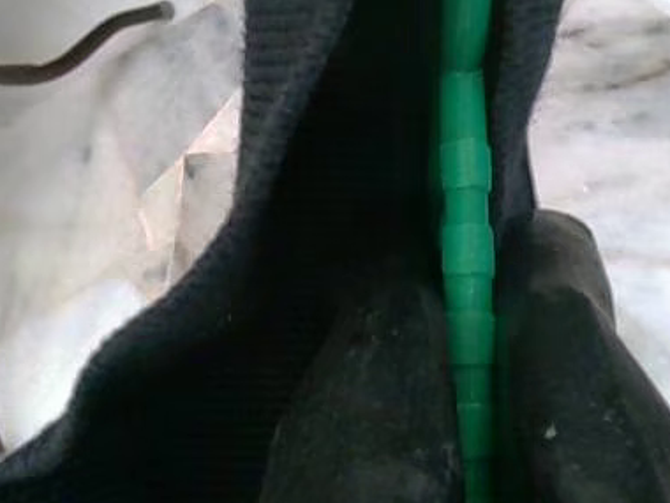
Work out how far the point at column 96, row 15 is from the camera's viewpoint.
Looks like 0.94 m.

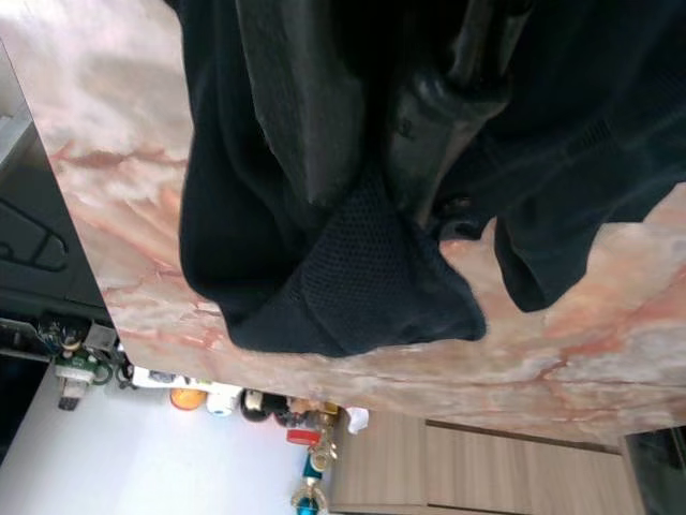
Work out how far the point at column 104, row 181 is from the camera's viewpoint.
Looks like 0.25 m.

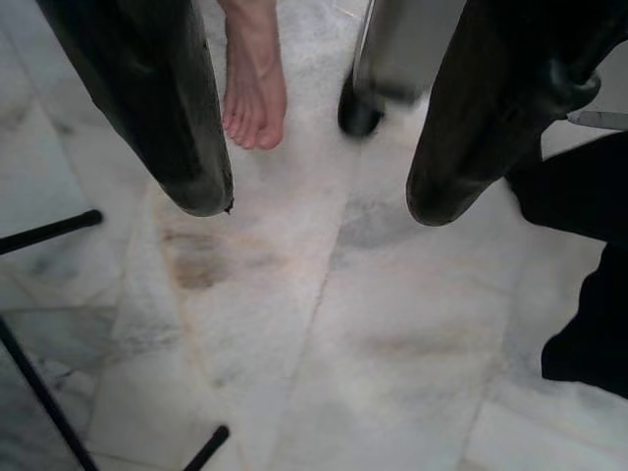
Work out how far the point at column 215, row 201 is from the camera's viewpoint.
Looks like 0.09 m.

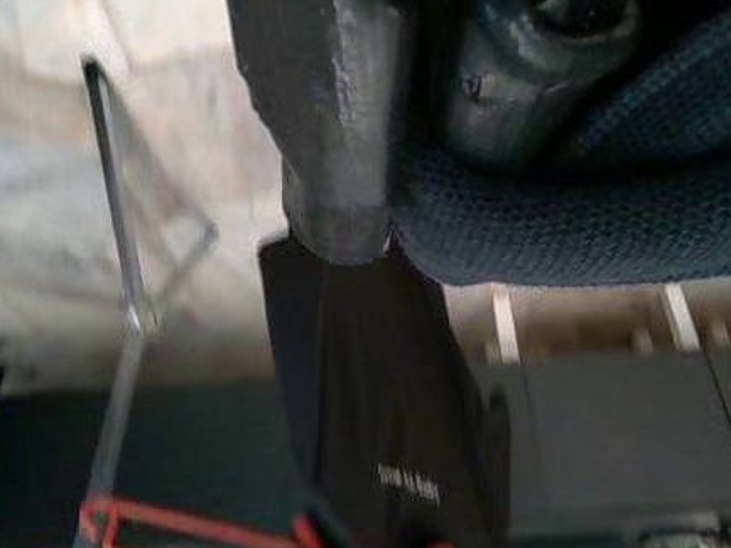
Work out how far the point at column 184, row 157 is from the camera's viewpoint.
Looks like 1.12 m.

